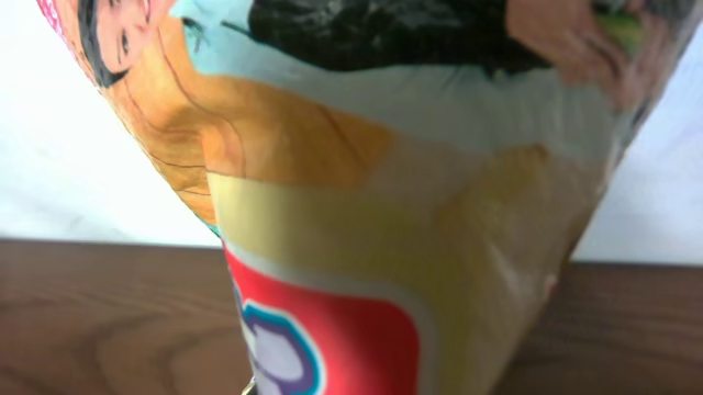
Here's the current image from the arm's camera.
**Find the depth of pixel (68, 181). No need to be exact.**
Roughly 0.31 m

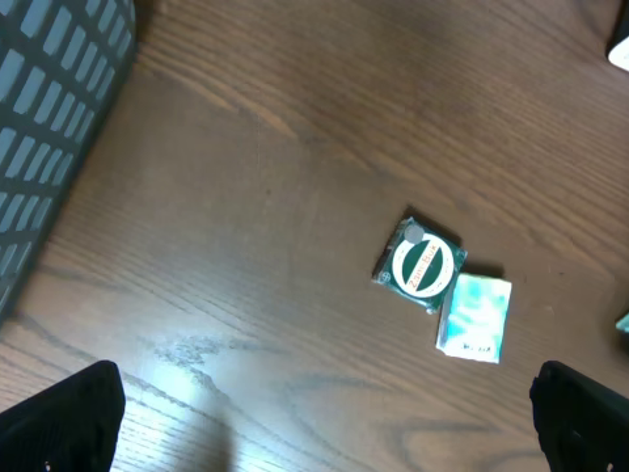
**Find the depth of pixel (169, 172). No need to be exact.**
Roughly 0.38 m

